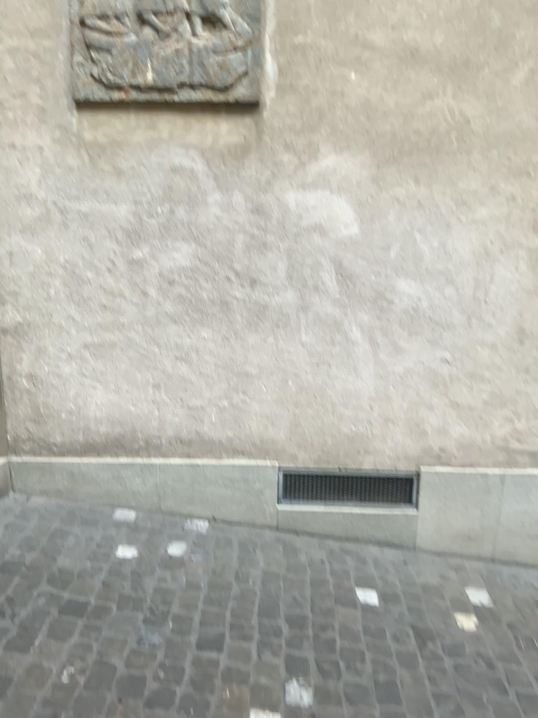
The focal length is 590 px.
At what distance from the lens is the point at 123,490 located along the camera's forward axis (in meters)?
2.87

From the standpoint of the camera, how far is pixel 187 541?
2781mm

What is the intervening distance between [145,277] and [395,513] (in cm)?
161

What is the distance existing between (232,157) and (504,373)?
153 centimetres

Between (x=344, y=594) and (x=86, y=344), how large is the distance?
1.60 m

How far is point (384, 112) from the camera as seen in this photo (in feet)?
8.10

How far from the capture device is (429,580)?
2771mm

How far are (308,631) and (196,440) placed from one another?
0.97m

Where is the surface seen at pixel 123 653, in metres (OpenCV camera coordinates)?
(-0.50, 1.05, 2.07)

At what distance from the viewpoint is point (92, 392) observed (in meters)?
2.78

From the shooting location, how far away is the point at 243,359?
8.91 feet

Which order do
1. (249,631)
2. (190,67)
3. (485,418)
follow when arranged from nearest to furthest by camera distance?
(249,631), (190,67), (485,418)

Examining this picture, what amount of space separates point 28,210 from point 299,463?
1.68m

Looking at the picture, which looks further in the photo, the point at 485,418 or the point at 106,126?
the point at 485,418

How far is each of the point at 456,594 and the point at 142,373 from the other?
69.0 inches

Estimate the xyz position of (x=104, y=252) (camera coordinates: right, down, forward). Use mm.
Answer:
(-730, -438, 2639)

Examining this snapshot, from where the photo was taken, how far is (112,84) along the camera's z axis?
2.46 metres

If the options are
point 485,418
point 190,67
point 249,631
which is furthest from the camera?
point 485,418

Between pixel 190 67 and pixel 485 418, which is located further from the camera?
pixel 485 418

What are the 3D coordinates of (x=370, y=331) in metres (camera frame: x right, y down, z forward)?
(0.46, -0.09, 2.66)

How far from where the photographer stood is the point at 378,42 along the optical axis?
2.41 metres

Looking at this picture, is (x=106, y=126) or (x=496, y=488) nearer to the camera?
(x=106, y=126)

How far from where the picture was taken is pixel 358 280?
8.60 feet
